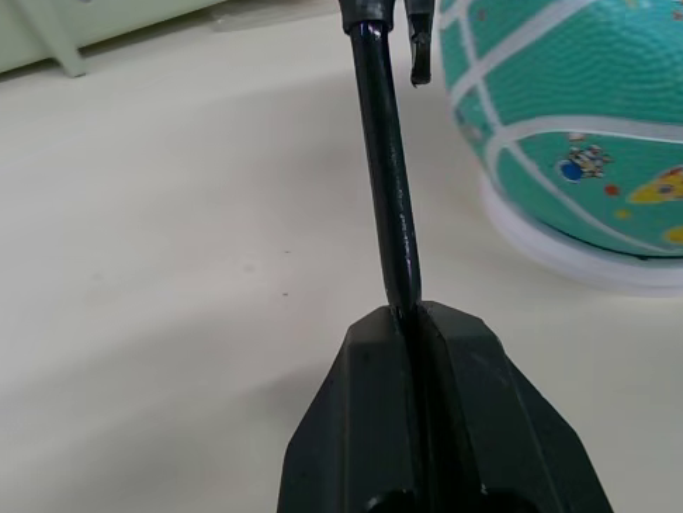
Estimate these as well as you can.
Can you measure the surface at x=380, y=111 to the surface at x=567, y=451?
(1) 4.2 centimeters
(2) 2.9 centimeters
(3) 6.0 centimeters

3

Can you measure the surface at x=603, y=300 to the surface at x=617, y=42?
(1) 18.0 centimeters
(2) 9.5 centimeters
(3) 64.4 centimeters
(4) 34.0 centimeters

2

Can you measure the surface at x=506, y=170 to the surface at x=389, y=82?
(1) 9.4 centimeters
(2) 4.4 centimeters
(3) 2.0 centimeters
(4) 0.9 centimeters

1

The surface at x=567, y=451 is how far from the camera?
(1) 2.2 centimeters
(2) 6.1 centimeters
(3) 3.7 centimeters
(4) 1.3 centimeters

2

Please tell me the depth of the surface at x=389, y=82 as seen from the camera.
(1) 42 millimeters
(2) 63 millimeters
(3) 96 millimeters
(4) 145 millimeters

3

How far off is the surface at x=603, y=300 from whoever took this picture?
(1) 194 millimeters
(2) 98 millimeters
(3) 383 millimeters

1

